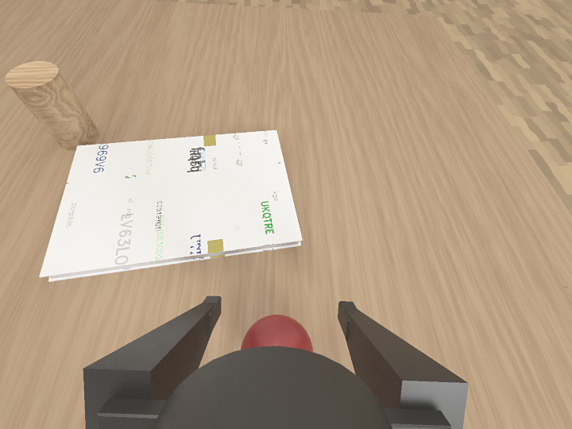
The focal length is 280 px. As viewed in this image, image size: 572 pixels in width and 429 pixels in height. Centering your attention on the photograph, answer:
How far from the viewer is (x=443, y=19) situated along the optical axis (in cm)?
185.6

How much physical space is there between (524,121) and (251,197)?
166.8 centimetres

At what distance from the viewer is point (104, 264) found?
0.600 feet

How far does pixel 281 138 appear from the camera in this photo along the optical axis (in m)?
0.269

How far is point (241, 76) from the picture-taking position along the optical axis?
319mm

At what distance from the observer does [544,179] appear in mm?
261

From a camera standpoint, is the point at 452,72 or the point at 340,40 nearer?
the point at 452,72

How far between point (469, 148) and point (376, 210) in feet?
0.435

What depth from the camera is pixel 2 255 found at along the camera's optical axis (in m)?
0.192

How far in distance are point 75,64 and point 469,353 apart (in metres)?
0.460

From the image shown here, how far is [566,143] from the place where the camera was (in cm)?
125.4

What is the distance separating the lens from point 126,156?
0.764 feet

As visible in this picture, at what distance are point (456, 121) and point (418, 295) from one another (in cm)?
21.0

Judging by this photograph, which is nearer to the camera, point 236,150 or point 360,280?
point 360,280

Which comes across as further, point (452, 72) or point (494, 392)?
point (452, 72)

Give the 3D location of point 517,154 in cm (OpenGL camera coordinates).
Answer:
(23.2, 6.0, -27.7)

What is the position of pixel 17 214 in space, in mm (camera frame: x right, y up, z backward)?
(-204, 0, -209)
